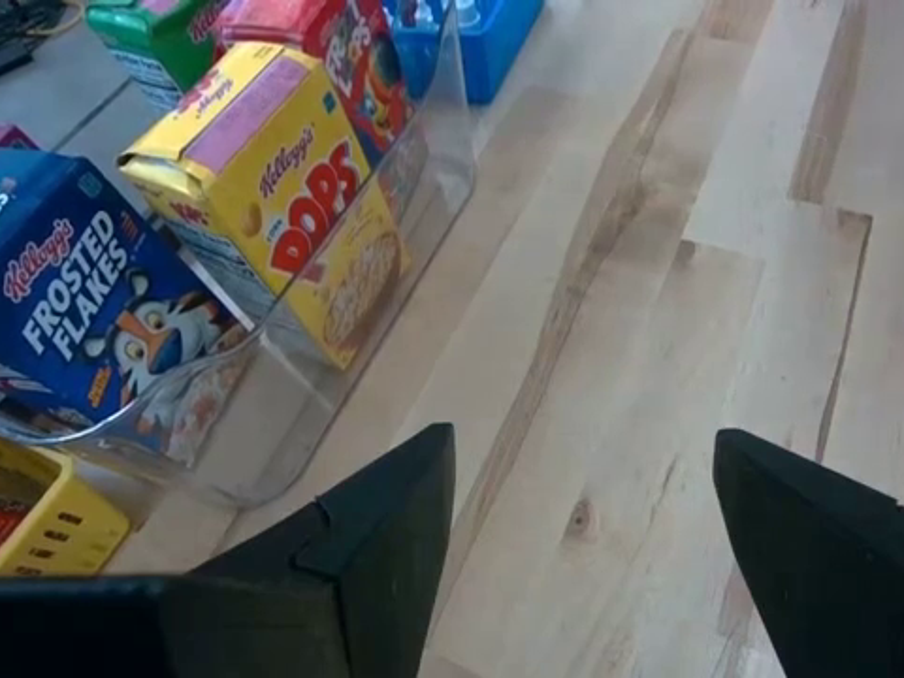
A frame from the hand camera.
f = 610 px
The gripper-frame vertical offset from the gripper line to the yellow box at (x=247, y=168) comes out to 4.1 centimeters up.
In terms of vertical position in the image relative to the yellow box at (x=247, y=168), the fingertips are further down.
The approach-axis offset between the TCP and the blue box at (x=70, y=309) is 10.7 centimeters.
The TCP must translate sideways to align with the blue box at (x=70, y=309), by 17.3 centimeters left.
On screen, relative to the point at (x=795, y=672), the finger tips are higher.
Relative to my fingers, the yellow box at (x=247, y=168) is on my left.
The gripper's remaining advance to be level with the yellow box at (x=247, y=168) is 11.9 centimeters.
